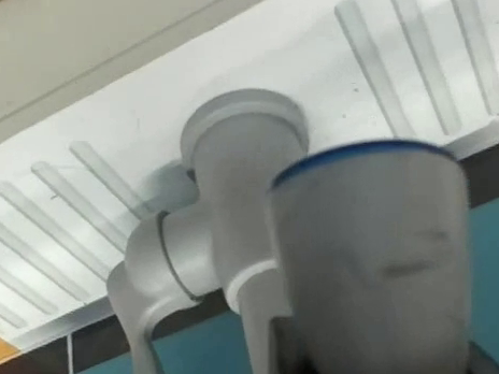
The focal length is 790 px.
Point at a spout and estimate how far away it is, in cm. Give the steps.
Position in the image: (375, 250)
Opposite edges: (299, 341), (471, 336)
Apparent size = sqrt((471 - 299)^2 + (341 - 336)^2) = 172 px
Actual size: about 3.2 cm
Depth = focal length * actual size / apparent size = 790 * 3.2 / 172 = 14.7 cm
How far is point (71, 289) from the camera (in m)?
0.371
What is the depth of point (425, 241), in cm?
14.3
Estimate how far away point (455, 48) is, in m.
0.293
